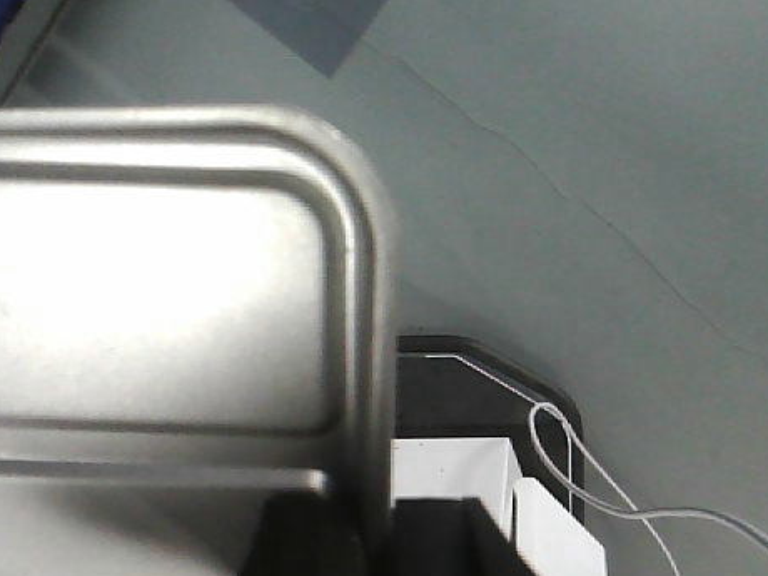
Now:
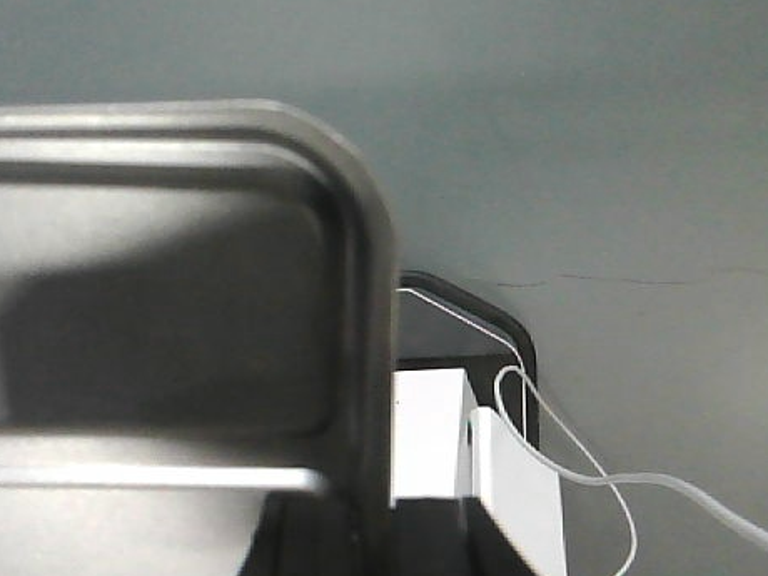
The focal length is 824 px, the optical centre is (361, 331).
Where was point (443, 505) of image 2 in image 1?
on the gripper
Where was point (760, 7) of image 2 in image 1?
out of view
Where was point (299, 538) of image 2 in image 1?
on the gripper
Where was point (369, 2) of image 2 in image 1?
[440, 76]
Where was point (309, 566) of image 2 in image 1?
on the gripper
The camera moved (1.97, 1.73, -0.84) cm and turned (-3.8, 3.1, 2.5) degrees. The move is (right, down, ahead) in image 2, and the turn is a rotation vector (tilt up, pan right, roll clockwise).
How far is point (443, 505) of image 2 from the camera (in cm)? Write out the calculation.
Same point in image 1: it moves with the camera, so can't triangulate
Depth ≈ 11.8 cm
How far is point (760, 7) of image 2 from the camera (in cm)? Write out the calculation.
Same point in image 1: out of view, so can't triangulate
Depth ≈ 96.1 cm
